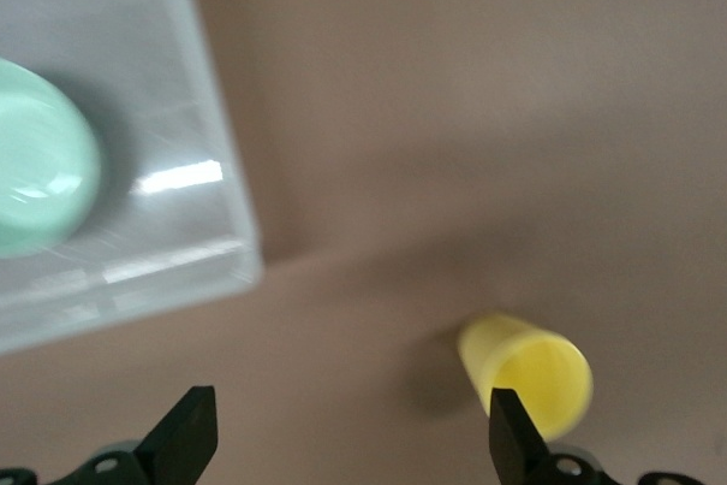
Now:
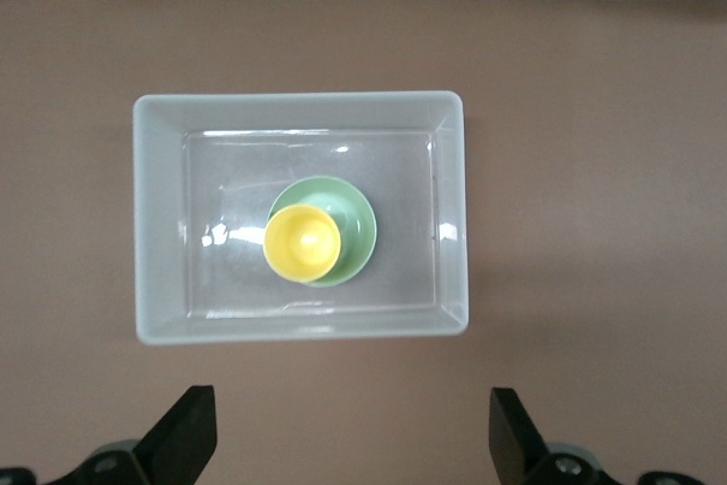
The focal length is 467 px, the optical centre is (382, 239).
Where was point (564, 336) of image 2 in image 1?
[459, 245]
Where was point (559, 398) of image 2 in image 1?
[467, 333]
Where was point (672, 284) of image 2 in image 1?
[602, 137]
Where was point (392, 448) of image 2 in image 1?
[243, 454]
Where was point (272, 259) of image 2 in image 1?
out of view
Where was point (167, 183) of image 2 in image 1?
out of view
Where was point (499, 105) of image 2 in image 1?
out of view
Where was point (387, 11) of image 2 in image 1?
out of view
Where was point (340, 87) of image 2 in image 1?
out of view
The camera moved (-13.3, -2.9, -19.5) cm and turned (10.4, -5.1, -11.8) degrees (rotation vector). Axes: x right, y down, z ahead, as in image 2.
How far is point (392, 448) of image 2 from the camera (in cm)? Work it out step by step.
Match in image 1: (243, 454)
Lens distortion: small
Corrected for the turn = (243, 454) rotated by (-10.4, 5.1, 11.8) degrees = (223, 526)
Shift in x = 223 - 392 = -169 px
Pixels from centre = 223 - 382 = -159 px
Depth = (focal length × move right - pixels from centre × move ahead) / shift = (467 × (-13.3) - (-159) × (-19.5)) / (-169) = (-6211.1 - 3100.5) / (-169) = -9311.6 / (-169) = 55.1 cm
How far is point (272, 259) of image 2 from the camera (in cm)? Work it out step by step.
Match in image 1: out of view, so can't triangulate
Estimated depth ≈ 47.2 cm
